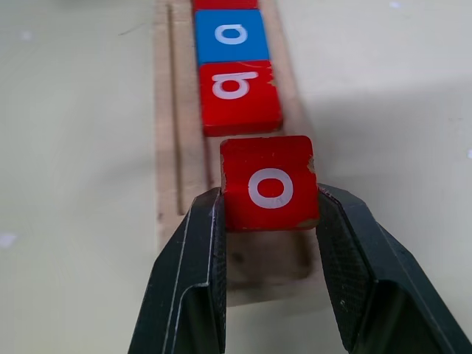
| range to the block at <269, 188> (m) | 0.091 |
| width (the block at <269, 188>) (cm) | 2.9 |
